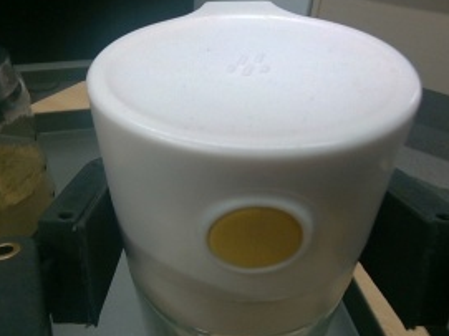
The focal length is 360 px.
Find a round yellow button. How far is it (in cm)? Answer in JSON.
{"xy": [255, 234], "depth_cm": 4.6}
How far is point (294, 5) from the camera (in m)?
1.549
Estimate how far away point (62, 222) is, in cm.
6.6
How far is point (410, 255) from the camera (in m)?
0.069
